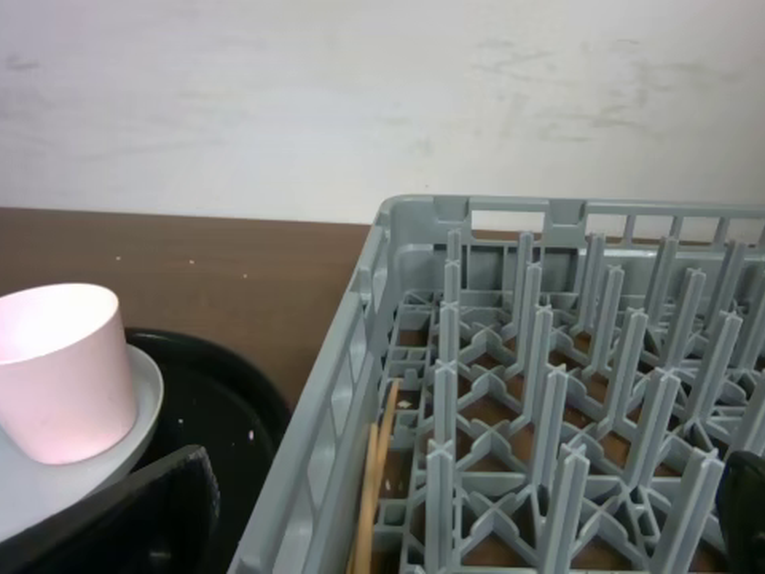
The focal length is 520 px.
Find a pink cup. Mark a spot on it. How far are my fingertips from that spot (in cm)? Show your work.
Where the fingertips would meet: at (458, 475), depth ≈ 9.5 cm
Pink cup: at (26, 329), depth ≈ 29.7 cm
Ahead = object depth - fingertip depth = 29.7 - 9.5 = 20.2 cm
Right of the fingertips ≈ -25.1 cm
Down from the fingertips ≈ -0.9 cm
Total distance = √(ahead² + right² + down²) = √(20.2² + (-25.1)² + (-0.9)²) = 32.2 cm
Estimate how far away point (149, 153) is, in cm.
61.0
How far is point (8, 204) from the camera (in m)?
0.655
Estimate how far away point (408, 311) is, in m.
0.433
